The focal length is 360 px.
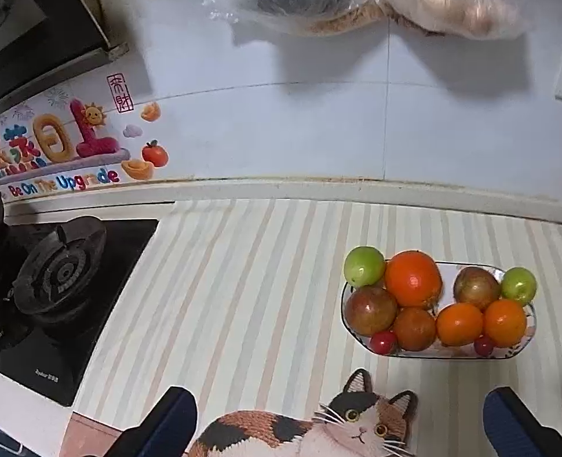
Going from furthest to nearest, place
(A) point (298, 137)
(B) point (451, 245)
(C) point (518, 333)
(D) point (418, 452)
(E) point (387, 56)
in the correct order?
(A) point (298, 137) → (B) point (451, 245) → (E) point (387, 56) → (C) point (518, 333) → (D) point (418, 452)

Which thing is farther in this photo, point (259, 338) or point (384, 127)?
point (384, 127)

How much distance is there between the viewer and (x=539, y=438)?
6.1cm

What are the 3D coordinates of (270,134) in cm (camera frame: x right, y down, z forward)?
(-2.1, -16.0, 59.3)

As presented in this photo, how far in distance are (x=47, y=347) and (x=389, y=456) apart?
1.895 feet

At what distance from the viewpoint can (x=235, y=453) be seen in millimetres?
353

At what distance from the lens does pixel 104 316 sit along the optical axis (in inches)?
21.20

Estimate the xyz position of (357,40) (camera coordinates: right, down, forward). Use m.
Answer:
(0.095, -0.268, 0.442)

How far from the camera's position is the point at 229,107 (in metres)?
0.57

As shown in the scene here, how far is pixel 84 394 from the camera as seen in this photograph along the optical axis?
440mm

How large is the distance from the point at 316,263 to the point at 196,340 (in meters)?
0.21

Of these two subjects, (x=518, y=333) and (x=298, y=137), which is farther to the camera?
(x=298, y=137)

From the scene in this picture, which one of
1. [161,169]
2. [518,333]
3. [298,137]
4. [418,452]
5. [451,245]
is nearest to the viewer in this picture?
[418,452]

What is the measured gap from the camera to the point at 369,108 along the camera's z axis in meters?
0.52

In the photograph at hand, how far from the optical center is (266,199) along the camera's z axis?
26.70 inches

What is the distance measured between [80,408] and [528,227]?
31.81 inches

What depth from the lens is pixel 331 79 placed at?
0.49 metres

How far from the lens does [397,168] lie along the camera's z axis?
578 mm

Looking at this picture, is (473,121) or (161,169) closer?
(473,121)

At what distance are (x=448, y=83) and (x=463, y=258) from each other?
10.78 inches

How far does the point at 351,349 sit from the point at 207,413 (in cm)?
20.4

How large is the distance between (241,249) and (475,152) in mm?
421

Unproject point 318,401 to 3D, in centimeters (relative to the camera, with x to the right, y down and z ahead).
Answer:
(4.1, 20.5, 38.6)
